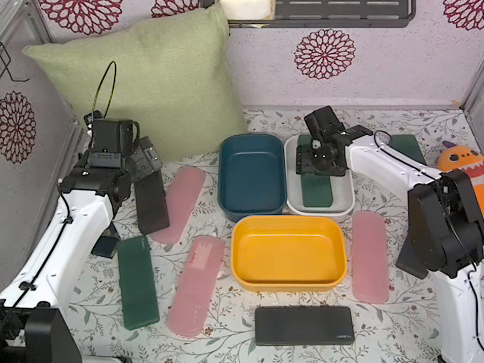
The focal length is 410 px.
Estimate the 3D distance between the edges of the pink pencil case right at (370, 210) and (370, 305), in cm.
22.4
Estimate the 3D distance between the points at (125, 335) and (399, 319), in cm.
56.1
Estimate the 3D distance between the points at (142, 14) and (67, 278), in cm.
75.1
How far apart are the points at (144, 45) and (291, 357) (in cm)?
70.0
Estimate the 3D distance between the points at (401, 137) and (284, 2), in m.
0.509
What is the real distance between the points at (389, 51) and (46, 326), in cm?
103.9
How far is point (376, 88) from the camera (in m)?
1.237
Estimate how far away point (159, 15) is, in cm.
103.4
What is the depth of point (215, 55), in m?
0.885
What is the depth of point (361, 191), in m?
1.057
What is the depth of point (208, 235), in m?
0.978
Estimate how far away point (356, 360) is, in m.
0.806
